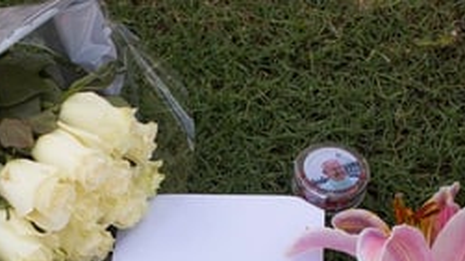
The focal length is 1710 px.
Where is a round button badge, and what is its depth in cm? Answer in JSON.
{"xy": [330, 176], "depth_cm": 132.3}
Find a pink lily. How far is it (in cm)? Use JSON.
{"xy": [434, 248], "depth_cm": 121.6}
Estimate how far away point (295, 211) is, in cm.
133.6
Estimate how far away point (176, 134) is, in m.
1.333
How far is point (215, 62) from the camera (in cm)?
137.7
